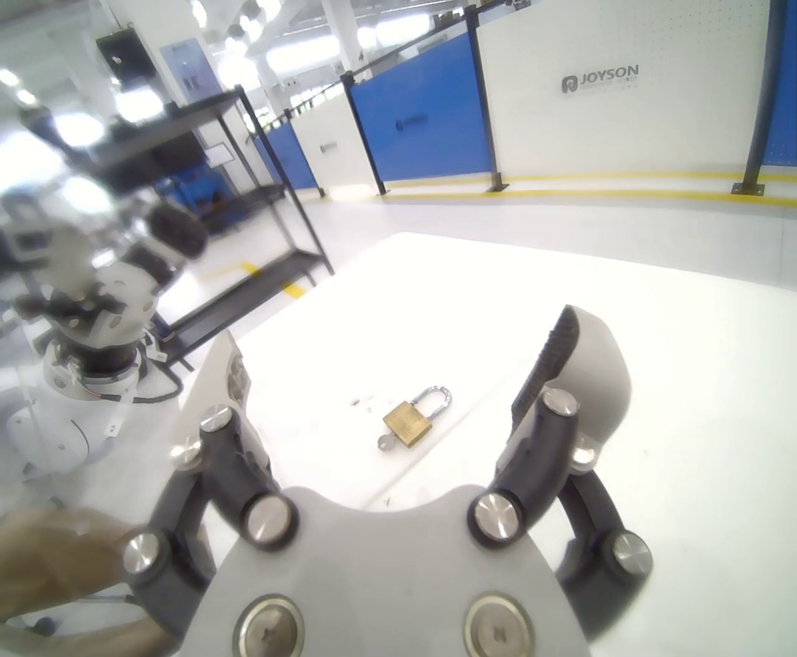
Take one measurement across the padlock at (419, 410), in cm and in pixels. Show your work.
Actual size ≈ 9.7 cm
Edges: (379, 448), (445, 387)
Size in the image = √((445 - 379)² + (448 - 387)²) = 90 px
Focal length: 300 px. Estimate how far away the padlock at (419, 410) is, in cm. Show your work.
Depth = focal length · actual size / size in the image = 300 · 9.7 / 90 = 32.3 cm
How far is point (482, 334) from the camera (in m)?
0.392
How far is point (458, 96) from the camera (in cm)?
219.4
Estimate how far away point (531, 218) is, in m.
1.831
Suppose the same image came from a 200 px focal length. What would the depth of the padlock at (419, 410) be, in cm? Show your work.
Depth = focal length · actual size / size in the image = 200 · 9.7 / 90 = 21.6 cm
